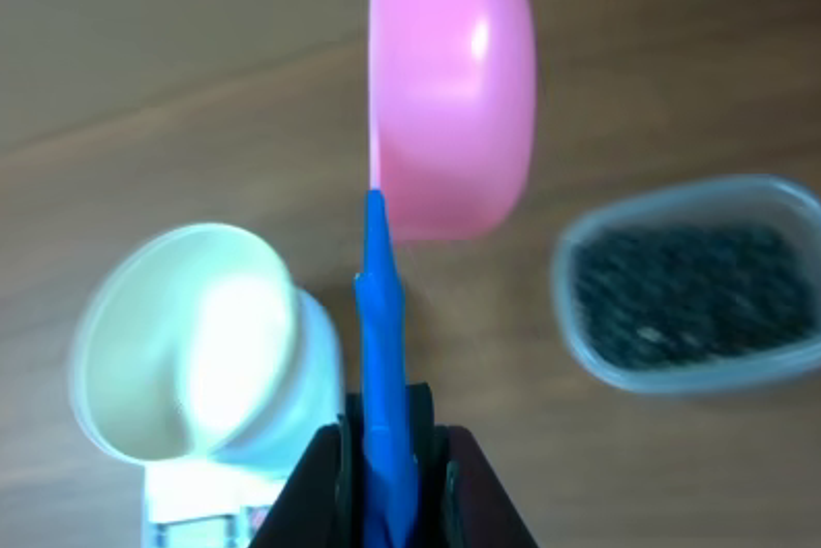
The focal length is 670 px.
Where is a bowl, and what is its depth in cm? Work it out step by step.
Location: (766, 201)
Opposite edges: (691, 185), (728, 388)
Apparent size = √((728 − 691)² + (388 − 185)²) = 206 px
True size ≈ 12.3 cm
Distance from the camera = focal length × true size ÷ apparent size = 670 × 12.3 ÷ 206 = 40.0 cm
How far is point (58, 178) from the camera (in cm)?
72.8
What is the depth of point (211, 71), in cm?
70.7
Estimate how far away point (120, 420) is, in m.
0.457
